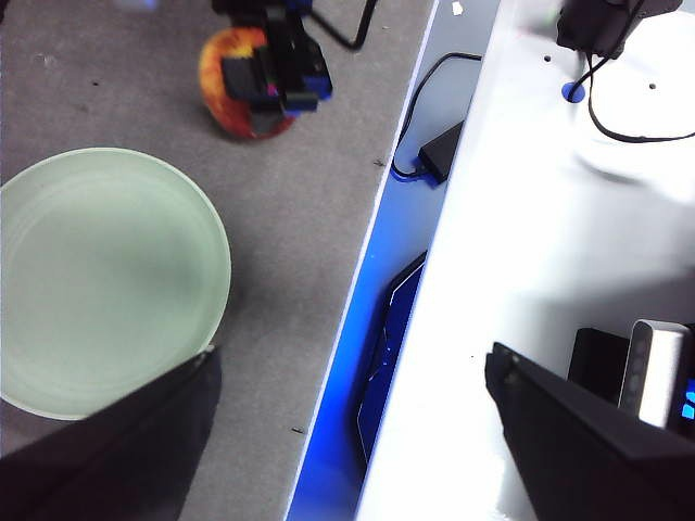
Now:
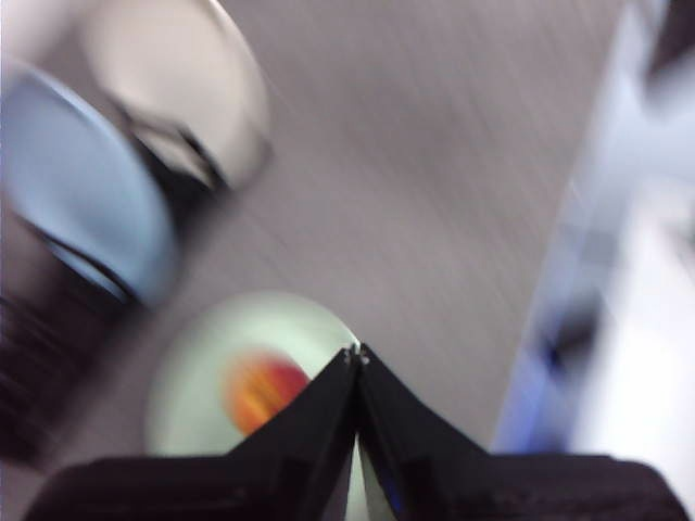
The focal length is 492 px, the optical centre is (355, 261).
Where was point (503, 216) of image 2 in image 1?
[356, 23]
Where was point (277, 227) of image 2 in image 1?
[78, 61]
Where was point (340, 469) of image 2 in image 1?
on the gripper
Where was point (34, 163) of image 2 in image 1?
out of view
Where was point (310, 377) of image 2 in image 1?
[150, 238]
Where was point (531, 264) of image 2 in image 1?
[390, 78]
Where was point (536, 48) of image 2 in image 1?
out of view
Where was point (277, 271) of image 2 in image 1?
[88, 119]
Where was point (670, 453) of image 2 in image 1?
[529, 258]
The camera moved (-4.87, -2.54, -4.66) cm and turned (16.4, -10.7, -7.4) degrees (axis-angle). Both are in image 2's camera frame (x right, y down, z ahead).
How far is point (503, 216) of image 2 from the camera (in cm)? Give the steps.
Same point in image 1: (356, 23)
Lens distortion: small
With the camera's turn undone = (356, 23) rotated by (-16.4, 10.7, 7.4) degrees = (465, 184)
Parallax in x = 465 − 503 = -38 px
Pixels from centre = 465 − 355 = 110 px
Depth = (focal length × move right − pixels from centre × move ahead) / parallax = (492 × (-4.87) − 110 × (-4.66)) / (-38) = (-2396.04 − (-512.6)) / (-38) = -1883.44 / (-38) = 49.6 cm
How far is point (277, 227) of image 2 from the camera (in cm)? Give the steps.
Same point in image 1: (78, 61)
Lens distortion: small
With the camera's turn undone = (78, 61) rotated by (-16.4, 10.7, 7.4) degrees = (219, 197)
Parallax in x = 219 − 277 = -58 px
Pixels from centre = 219 − 355 = -136 px
Depth = (focal length × move right − pixels from centre × move ahead) / parallax = (492 × (-4.87) − (-136) × (-4.66)) / (-58) = (-2396.04 − 633.76) / (-58) = -3029.8 / (-58) = 52.2 cm
